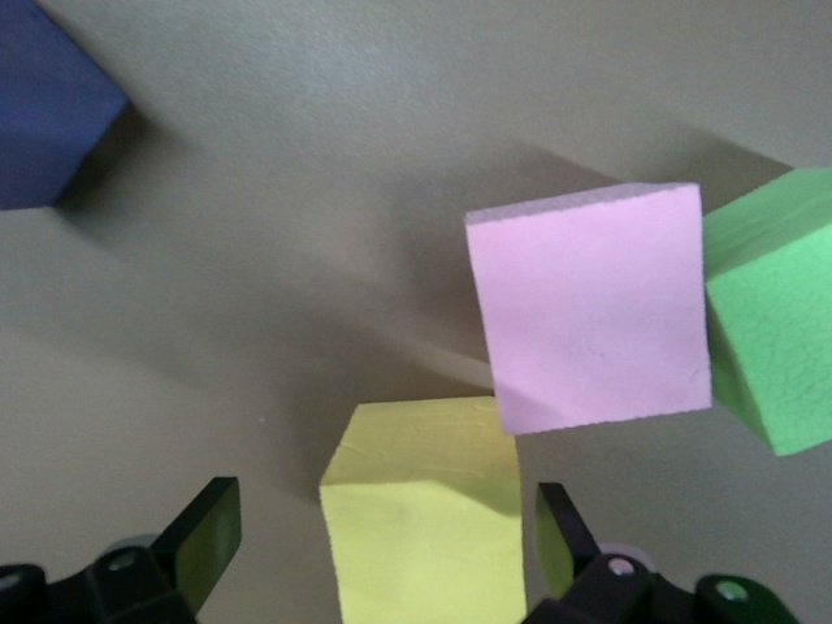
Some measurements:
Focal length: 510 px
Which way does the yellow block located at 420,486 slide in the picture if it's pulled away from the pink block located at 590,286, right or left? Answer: left
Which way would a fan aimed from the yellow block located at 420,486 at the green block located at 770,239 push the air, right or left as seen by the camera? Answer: right
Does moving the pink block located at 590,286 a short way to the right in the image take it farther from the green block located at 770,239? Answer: no
